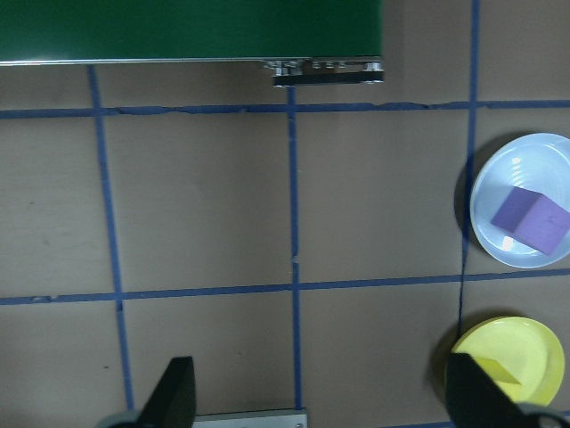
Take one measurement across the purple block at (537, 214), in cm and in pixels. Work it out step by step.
Actual span ≈ 6.4 cm
Endpoints: (519, 241), (548, 198)
Span in pixels = √((548 - 519)² + (241 - 198)²) = 52 px
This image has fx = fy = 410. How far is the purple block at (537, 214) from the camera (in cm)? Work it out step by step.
Distance = focal length × actual span / span in pixels = 410 × 6.4 / 52 = 50.5 cm
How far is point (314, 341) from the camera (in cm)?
59.8
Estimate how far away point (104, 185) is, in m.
0.53
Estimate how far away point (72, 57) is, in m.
0.43
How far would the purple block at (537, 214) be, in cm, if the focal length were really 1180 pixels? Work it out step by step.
Distance = focal length × actual span / span in pixels = 1180 × 6.4 / 52 = 145.2 cm
